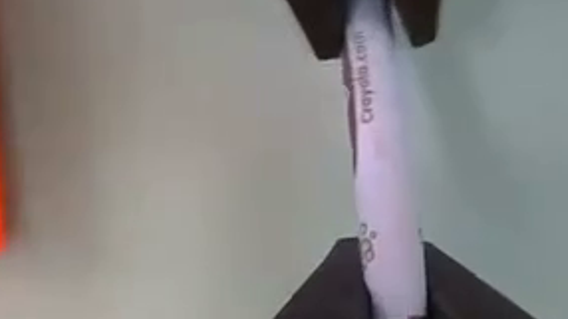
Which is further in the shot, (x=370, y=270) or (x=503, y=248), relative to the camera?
(x=503, y=248)

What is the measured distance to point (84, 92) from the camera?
14.3cm

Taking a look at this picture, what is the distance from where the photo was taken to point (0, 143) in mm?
151

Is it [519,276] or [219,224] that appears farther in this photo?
[219,224]

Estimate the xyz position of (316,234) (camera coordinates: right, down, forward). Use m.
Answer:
(0.007, 0.015, 0.125)

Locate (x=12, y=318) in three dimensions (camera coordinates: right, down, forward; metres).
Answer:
(-0.062, 0.036, 0.151)

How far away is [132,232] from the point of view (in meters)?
0.14

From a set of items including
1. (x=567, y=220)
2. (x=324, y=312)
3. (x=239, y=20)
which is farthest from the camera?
(x=239, y=20)

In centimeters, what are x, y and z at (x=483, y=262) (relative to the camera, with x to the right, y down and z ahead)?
(3.6, 1.9, 11.3)

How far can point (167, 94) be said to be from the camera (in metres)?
0.14

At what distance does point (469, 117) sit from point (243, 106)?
0.146ft

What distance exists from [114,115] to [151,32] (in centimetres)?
2.0

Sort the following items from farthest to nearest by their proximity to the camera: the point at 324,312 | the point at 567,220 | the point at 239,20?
1. the point at 239,20
2. the point at 567,220
3. the point at 324,312

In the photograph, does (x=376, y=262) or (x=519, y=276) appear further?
(x=519, y=276)

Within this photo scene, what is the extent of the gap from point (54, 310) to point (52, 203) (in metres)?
0.02

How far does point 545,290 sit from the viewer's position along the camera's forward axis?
0.11m

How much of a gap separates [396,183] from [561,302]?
0.04 meters

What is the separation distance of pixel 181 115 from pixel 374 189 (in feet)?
0.19

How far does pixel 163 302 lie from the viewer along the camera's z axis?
5.39 inches

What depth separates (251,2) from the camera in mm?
129

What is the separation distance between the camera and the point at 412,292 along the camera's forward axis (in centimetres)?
8.3

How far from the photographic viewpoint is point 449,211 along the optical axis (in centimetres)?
11.5

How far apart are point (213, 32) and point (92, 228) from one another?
0.05 metres
